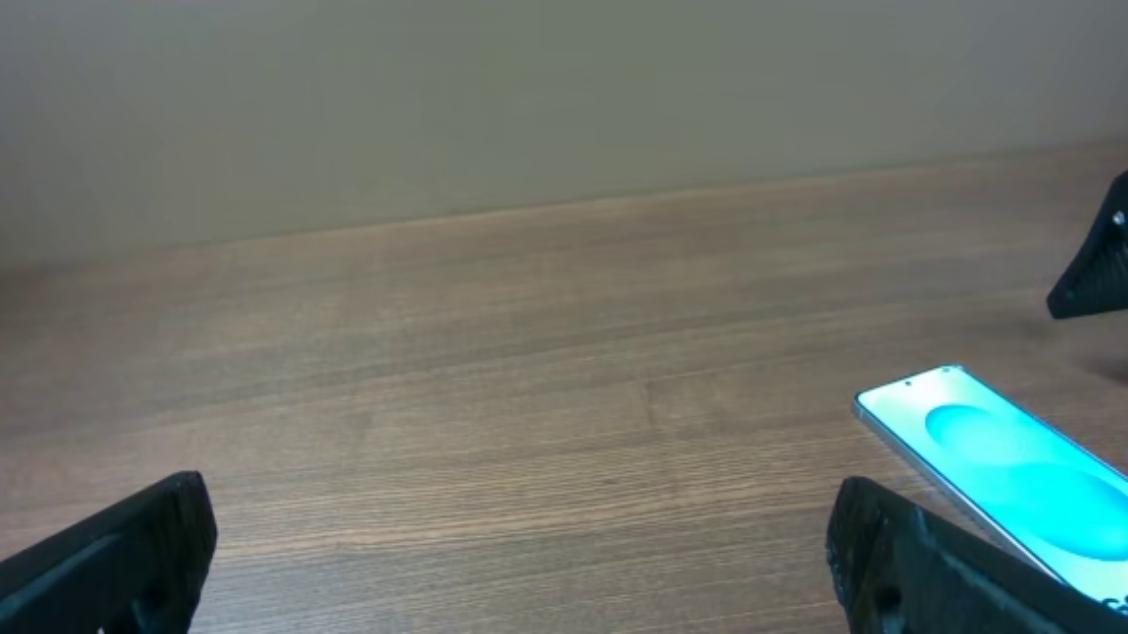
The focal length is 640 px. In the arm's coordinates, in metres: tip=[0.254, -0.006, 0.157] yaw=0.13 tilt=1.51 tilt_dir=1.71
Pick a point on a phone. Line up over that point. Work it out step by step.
Phone: pixel (1075, 516)
Going straight down, the gripper lands: below the image
Offset right in the image ≈ 0.217 m
Offset up in the image ≈ 0.120 m
Image right, in the arm's axes = (cos(yaw), sin(yaw)) = (cos(0.13), sin(0.13)) = (0.992, 0.130)
Image up, in the arm's axes = (-sin(yaw), cos(yaw)) = (-0.130, 0.992)
Move = offset right · image right + offset up · image up = 0.217 · (0.992, 0.130) + 0.120 · (-0.130, 0.992) = (0.200, 0.147) m
Target = tip + move = (0.254, -0.006) + (0.200, 0.147) = (0.454, 0.141) m
Length of the move = √(0.200² + 0.147²) = 0.248 m
Already lined up (within 0.02 m)? 0.248 ≥ 0.02, so no
